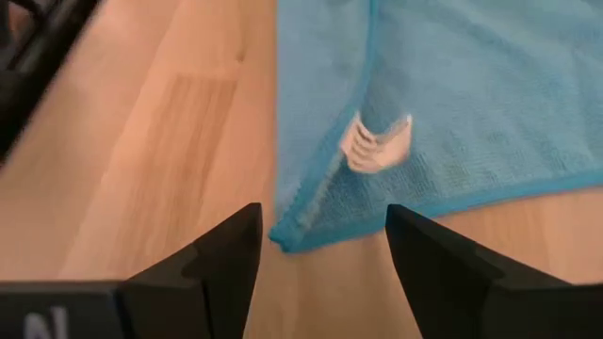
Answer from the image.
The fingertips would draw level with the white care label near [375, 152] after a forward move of 24 millimeters.
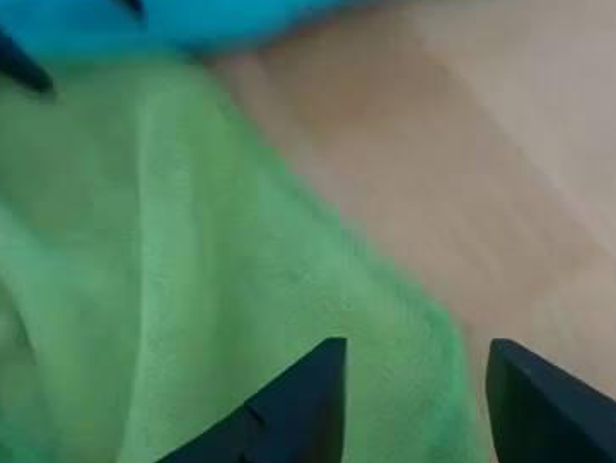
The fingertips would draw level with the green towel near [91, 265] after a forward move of 73 millimeters.
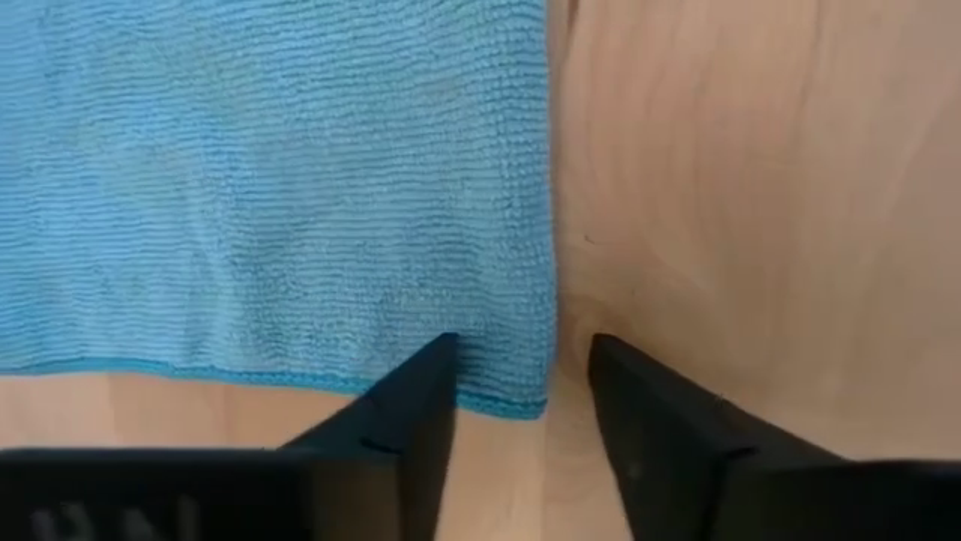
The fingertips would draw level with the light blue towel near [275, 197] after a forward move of 15 millimeters.
